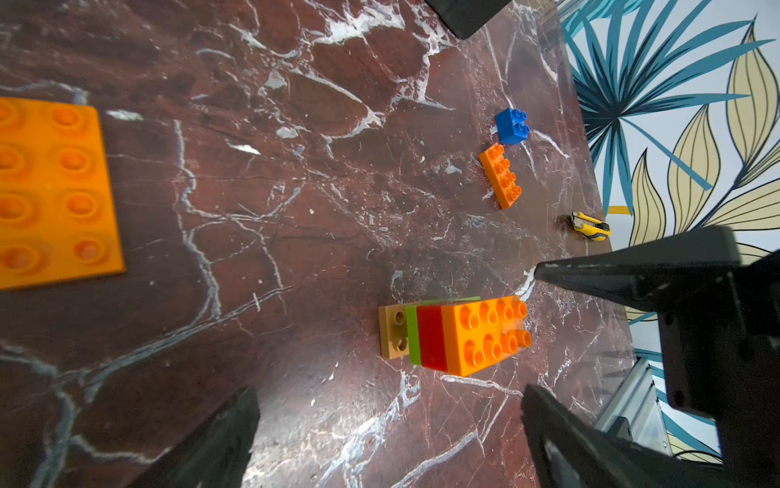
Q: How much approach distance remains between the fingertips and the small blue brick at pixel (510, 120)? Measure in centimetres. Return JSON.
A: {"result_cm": 28.6}
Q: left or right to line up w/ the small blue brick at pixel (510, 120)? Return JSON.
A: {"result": "right"}
